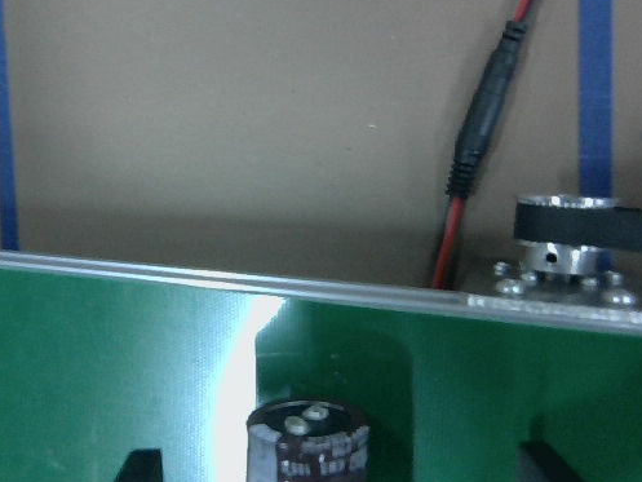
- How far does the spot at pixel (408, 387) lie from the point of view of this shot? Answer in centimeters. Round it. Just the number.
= 15
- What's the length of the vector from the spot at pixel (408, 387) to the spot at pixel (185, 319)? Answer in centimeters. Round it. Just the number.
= 7
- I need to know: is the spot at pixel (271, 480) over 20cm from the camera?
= No.
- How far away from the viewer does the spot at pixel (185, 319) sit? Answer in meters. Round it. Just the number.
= 0.17
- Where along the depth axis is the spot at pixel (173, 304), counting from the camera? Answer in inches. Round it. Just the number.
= 7
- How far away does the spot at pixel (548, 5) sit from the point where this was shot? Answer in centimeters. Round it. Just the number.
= 20
